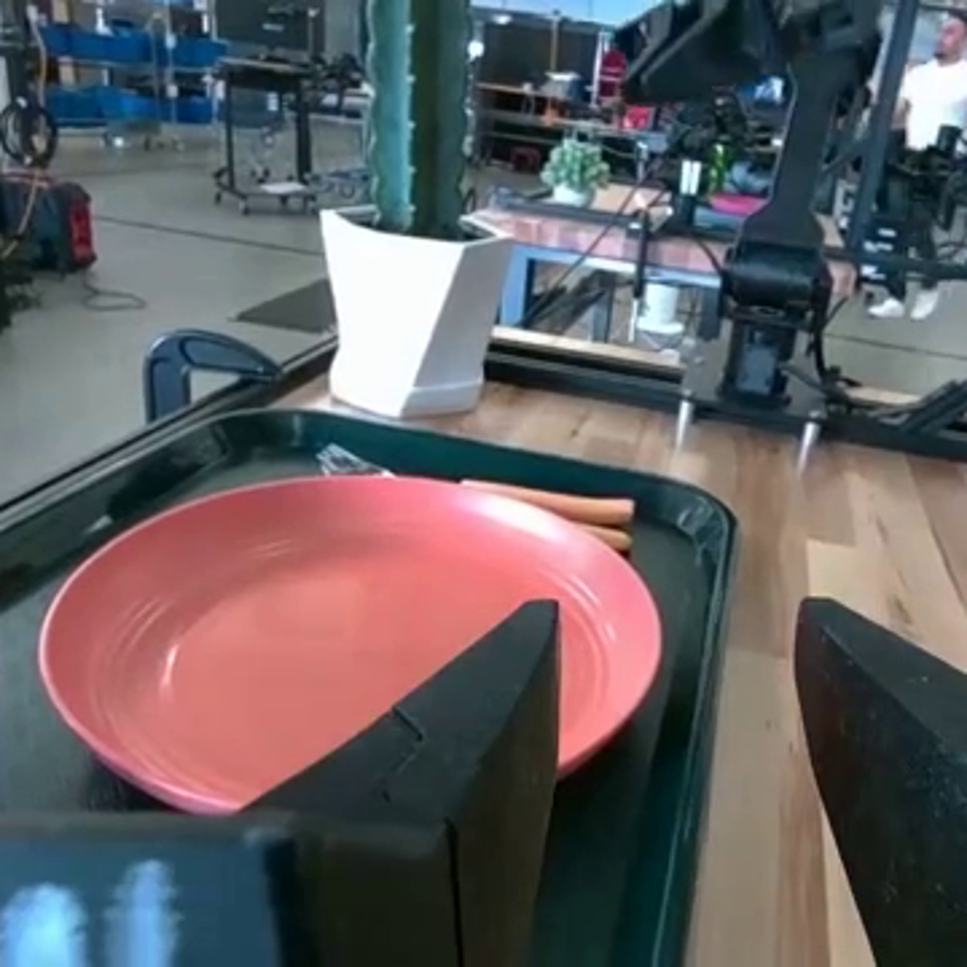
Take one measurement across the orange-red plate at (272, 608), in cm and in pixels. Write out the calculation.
Real size ≈ 24.3 cm
Edges: (44, 672), (652, 599)
Size in pixels = √((652 - 44)² + (672 - 599)²) = 612 px
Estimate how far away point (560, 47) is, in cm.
419.8
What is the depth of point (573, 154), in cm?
196.9
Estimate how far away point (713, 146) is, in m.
1.74
